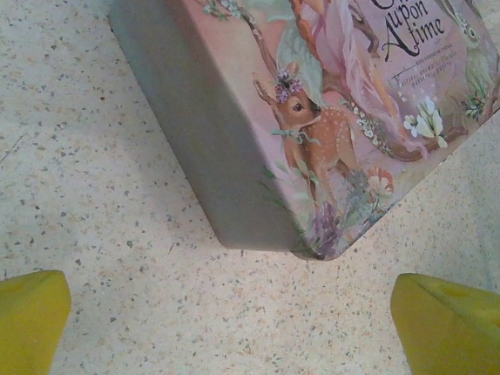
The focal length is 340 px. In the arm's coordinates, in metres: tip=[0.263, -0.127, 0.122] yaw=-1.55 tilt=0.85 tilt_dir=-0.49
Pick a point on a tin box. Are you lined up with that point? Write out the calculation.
Tin box: pixel (320, 70)
Spot straight below the gripper: (132, 268)
Error right in the image: about 0.064 m
Error up in the image: about 0.096 m
Image right, in the arm's axes = (cos(yaw), sin(yaw)) = (cos(-1.55), sin(-1.55)) = (0.021, -1.000)
Image up, in the arm's axes = (-sin(yaw), cos(yaw)) = (1.000, 0.021)
Move = error right * image right + error up * image up = 0.064 * (0.021, -1.000) + 0.096 * (1.000, 0.021) = (0.097, -0.062) m
New position = tip + move = (0.263, -0.127) + (0.097, -0.062) = (0.360, -0.189) m
Length of the move = sqrt(0.097^2 + (-0.062)^2) = 0.115 m
Lined up (within 0.02 m)? 0.115 >= 0.02, so no
